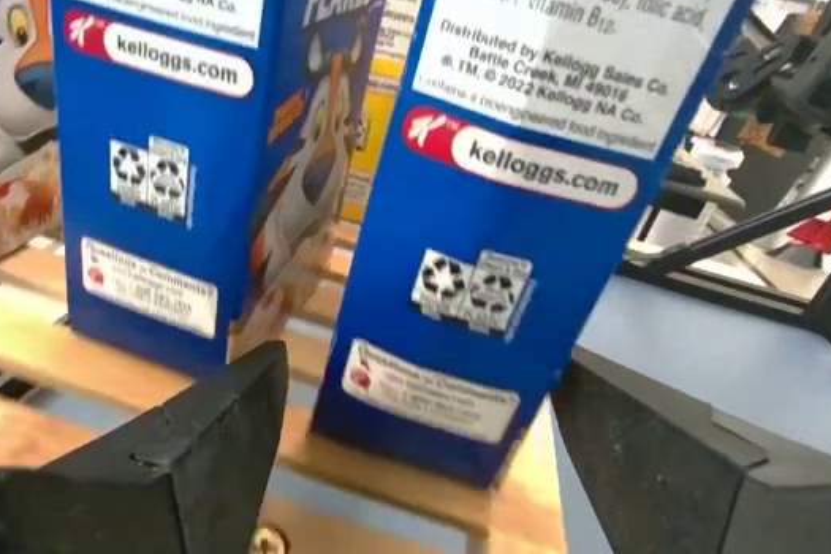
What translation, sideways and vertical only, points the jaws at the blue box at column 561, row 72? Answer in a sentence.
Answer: The offset is 14 millimetres right and 57 millimetres up.
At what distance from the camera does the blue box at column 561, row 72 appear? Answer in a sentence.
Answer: It's about 66 millimetres away.
